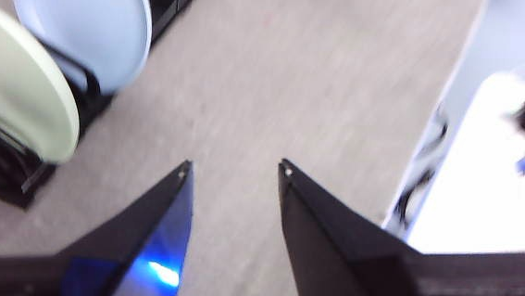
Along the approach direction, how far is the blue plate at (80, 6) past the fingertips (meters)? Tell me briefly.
0.379 meters.
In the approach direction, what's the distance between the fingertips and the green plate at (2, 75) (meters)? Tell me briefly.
0.330 meters along the approach axis.
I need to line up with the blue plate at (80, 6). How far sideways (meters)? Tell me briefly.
My estimate is 0.181 meters left.
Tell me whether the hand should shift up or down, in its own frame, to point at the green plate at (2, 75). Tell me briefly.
Go down.
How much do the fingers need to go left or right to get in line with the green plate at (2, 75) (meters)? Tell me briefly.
Probably 0.260 meters left.
